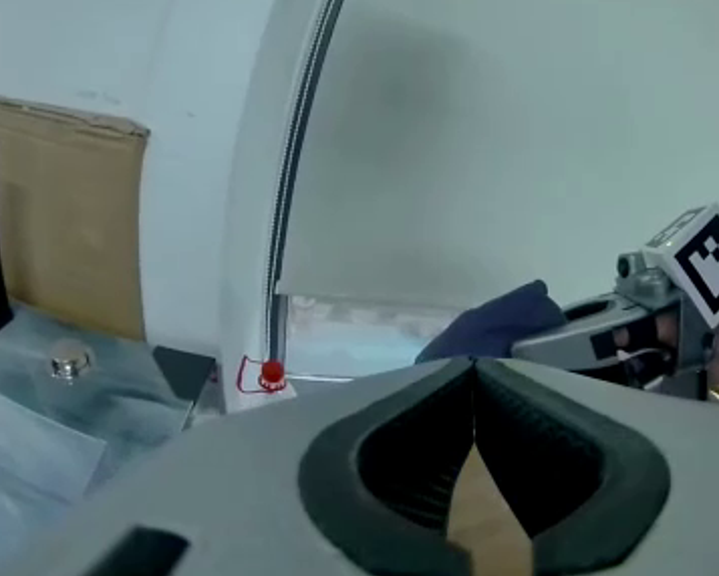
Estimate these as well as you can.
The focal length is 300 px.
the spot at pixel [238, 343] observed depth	44 centimetres
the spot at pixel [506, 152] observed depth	48 centimetres
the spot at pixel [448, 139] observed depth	47 centimetres
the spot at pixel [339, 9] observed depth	37 centimetres
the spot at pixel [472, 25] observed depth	38 centimetres
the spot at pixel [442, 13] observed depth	37 centimetres
